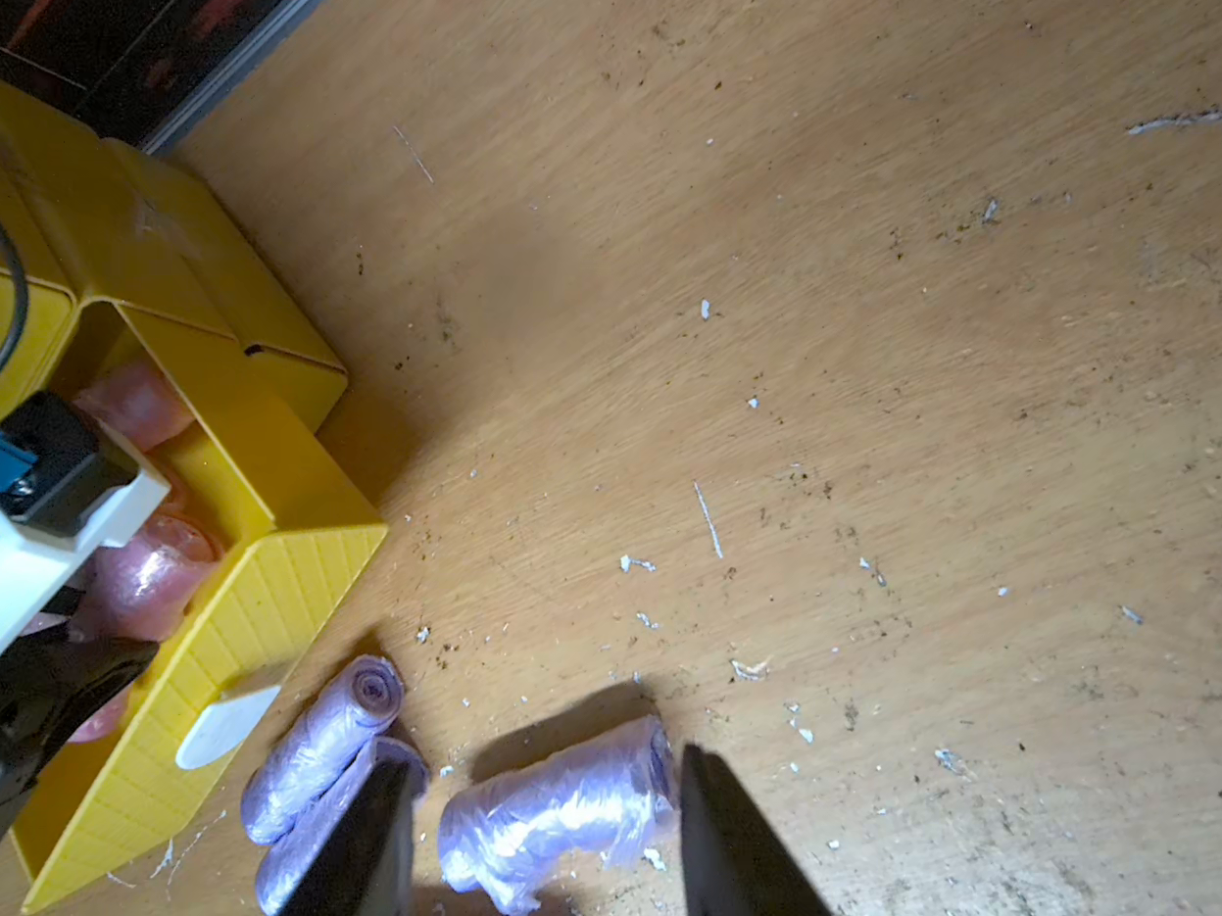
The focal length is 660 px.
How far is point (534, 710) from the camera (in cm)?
31.0
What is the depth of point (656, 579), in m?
0.291
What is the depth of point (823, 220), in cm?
27.7
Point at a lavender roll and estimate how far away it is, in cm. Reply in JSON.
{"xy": [357, 707], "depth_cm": 31.8}
